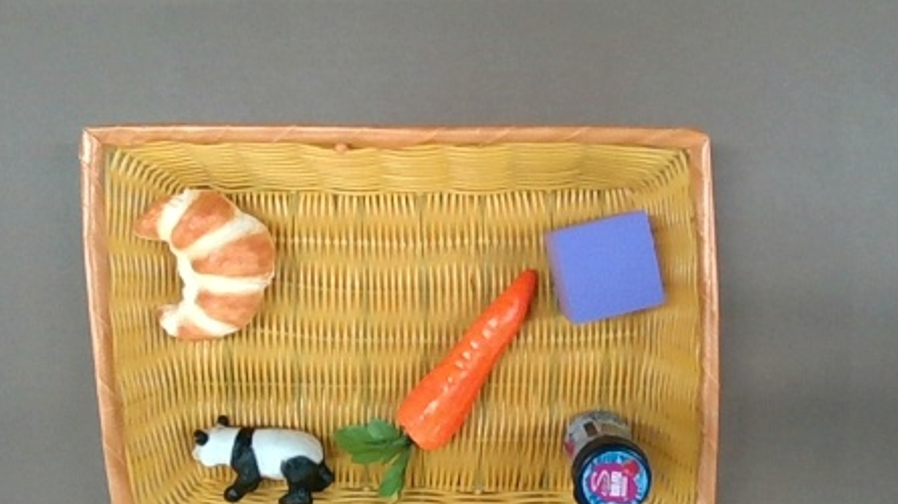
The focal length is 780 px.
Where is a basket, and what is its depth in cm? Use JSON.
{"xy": [400, 228], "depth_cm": 54.8}
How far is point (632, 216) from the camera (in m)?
0.487
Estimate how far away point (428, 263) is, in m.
0.551
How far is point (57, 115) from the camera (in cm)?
54.1
